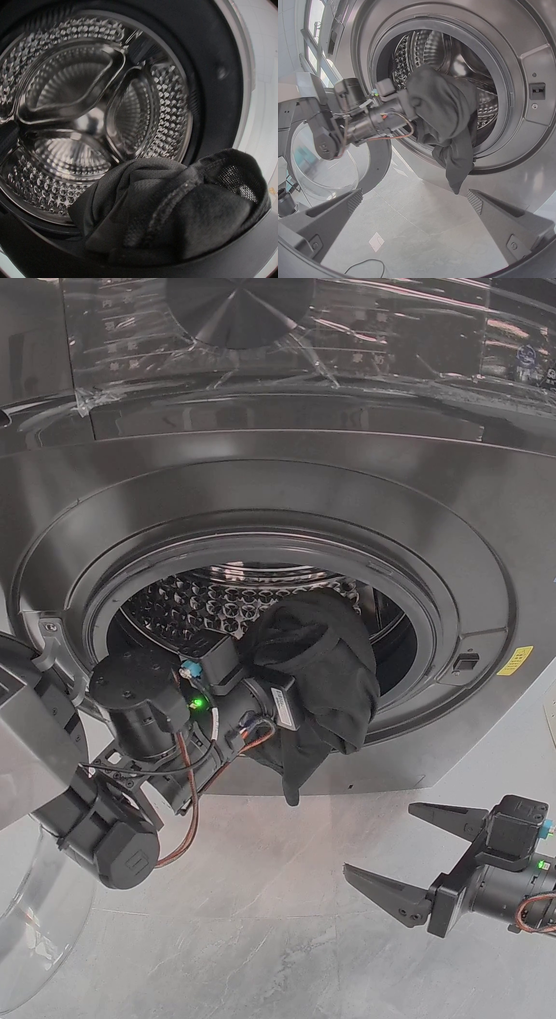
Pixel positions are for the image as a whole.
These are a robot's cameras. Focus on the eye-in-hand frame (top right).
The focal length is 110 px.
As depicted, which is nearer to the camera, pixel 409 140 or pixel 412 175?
pixel 409 140

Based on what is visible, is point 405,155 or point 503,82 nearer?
point 503,82

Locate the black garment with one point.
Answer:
(442, 105)

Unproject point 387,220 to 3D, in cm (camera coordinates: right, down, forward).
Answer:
(-16.2, 45.9, 54.4)

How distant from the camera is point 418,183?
656 mm

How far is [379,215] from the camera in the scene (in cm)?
58.9

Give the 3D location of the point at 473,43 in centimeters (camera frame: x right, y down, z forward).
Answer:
(6.9, -11.2, 10.0)

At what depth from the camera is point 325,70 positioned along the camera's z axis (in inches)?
69.44

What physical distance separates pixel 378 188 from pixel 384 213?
22.2 cm

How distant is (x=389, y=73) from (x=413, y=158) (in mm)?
342

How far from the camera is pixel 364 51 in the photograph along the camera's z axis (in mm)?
200

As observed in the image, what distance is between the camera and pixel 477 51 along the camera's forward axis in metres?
0.104

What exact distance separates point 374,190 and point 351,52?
0.840 m

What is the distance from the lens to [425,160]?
16.18 inches

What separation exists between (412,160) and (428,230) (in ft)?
1.078

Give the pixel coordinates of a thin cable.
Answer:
(383, 265)

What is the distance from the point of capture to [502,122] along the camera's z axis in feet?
0.498

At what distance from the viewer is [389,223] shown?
0.525 m
